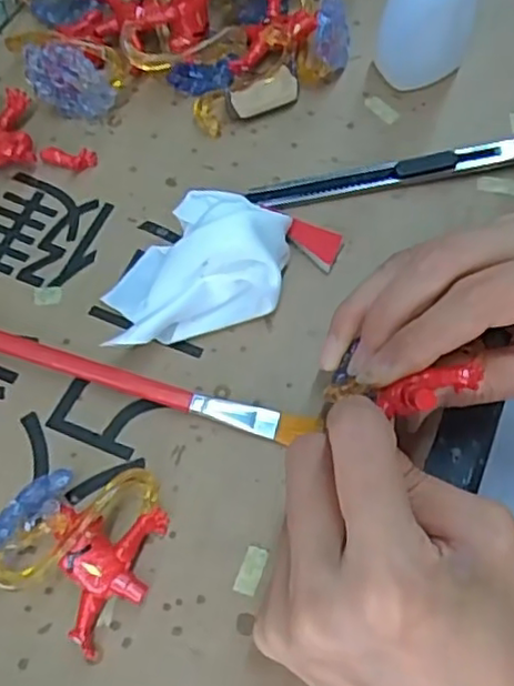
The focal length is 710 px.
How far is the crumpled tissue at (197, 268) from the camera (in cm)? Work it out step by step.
Opposite edges: (101, 298), (279, 298)
Actual span ≈ 6.9 cm
Span in the image = 279 - 101 = 178 px
Depth = focal length × actual span / span in the image = 710 × 6.9 / 178 = 27.5 cm
